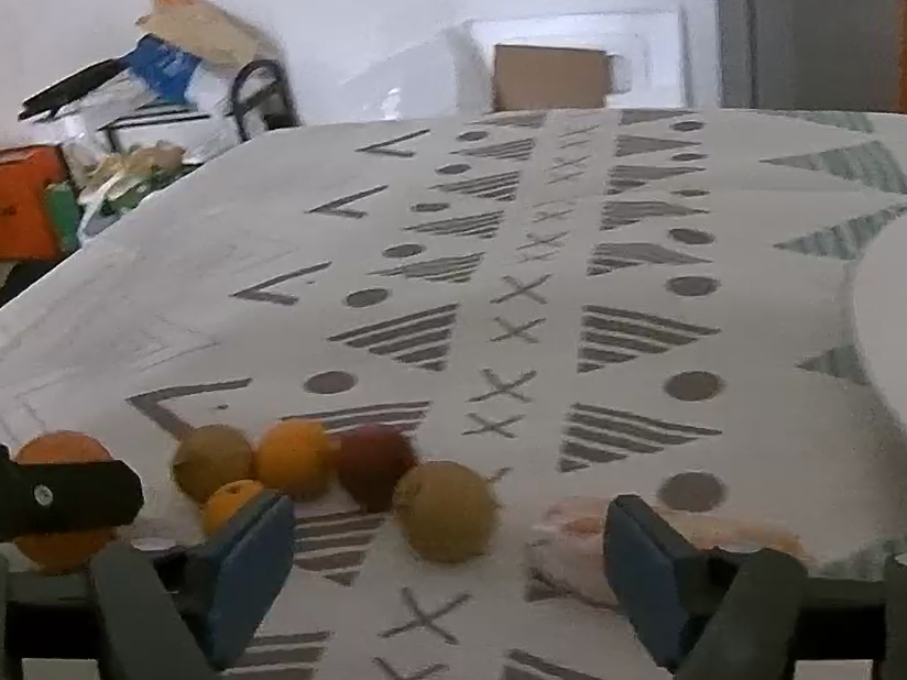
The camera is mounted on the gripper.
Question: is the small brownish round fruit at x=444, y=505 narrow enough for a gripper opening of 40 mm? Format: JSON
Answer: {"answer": true}

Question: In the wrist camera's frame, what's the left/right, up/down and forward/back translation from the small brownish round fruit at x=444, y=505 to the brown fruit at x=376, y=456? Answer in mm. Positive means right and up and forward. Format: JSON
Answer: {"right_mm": -19, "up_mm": 9, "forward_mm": 23}

